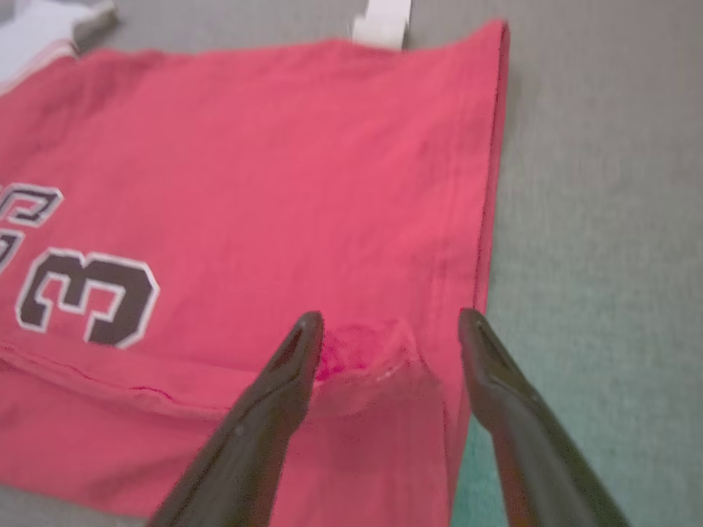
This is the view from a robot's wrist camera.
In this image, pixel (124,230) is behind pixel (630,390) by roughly 65 mm.
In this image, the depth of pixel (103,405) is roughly 160 mm.
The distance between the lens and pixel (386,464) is 122 mm.
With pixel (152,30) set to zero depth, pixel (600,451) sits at -137 mm.
